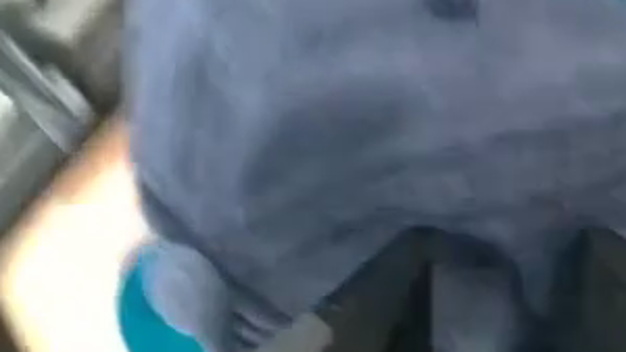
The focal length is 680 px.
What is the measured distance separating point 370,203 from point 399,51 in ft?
0.080

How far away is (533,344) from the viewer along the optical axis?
10.5cm

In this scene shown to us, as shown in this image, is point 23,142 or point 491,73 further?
point 23,142

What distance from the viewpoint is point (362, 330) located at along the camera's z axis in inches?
2.82

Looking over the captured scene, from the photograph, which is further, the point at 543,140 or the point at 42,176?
the point at 42,176

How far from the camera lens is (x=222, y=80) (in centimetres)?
11.8

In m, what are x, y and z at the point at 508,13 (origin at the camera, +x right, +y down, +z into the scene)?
(0.031, -0.026, 0.102)

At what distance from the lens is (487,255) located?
10.3cm

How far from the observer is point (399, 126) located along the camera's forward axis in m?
0.102

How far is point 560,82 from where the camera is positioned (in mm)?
98

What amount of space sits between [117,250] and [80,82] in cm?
7.5

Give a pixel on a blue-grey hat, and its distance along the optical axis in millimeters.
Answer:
[443, 76], 101 millimeters

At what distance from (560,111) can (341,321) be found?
4.8cm

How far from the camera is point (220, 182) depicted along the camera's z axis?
0.119 metres

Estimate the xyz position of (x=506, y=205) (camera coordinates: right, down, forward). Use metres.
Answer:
(0.030, 0.005, 0.101)

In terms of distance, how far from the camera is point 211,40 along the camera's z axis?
120 millimetres

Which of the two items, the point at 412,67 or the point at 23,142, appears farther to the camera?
the point at 23,142

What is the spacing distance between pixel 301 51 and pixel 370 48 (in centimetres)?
1.2
